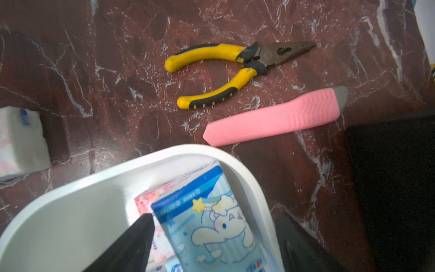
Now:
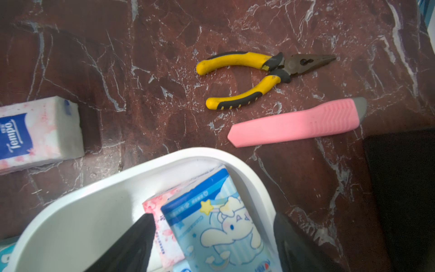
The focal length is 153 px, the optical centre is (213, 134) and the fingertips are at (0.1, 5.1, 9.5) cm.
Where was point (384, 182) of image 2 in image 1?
[364, 173]
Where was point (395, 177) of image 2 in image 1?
[374, 168]
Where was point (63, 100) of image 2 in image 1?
[17, 110]
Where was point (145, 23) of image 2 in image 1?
[106, 17]
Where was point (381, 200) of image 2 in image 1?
[361, 190]
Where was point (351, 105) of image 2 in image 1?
[331, 95]
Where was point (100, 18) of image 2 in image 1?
[55, 13]
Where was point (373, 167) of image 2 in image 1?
[354, 158]
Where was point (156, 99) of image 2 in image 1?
[125, 101]
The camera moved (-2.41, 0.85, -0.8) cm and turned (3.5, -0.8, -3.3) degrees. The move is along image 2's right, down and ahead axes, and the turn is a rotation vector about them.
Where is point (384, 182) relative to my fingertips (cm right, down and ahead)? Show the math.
Same point in image 1: (364, 173)
Lens distortion: small
Without the rotation = (364, 173) rotated by (-3.5, 0.8, 3.3) degrees = (368, 193)
Disparity in x = 368 - 384 = -16 px
Pixels from centre = 368 - 213 = 155 px
Depth = (focal length * move right - pixels from centre * move ahead) / disparity = (153 * (-2.41) - 155 * (-0.8)) / (-16) = (-368.73 - (-124)) / (-16) = -244.73 / (-16) = 15.3 cm
Right of the camera ~ 17.1 cm
Down from the camera ~ 4.5 cm
Offset = (right, down, depth) - fingertips = (17.1, 4.5, 15.3) - (0.1, 5.1, 9.5) = (17.0, -0.6, 5.8) cm
Between the fingers? no
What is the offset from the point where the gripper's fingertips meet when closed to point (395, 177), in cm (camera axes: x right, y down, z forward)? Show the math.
Same point in image 1: (374, 168)
Lens distortion: small
Without the rotation = (374, 168) rotated by (-3.5, 0.8, 3.3) degrees = (379, 188)
Disparity in x = 379 - 395 = -16 px
Pixels from centre = 379 - 213 = 166 px
Depth = (focal length * move right - pixels from centre * move ahead) / disparity = (153 * (-2.41) - 166 * (-0.8)) / (-16) = (-368.73 - (-132.8)) / (-16) = -235.93 / (-16) = 14.7 cm
Right of the camera ~ 17.5 cm
Down from the camera ~ 3.9 cm
Offset = (right, down, depth) - fingertips = (17.5, 3.9, 14.7) - (0.1, 5.1, 9.5) = (17.4, -1.2, 5.2) cm
Between the fingers? no
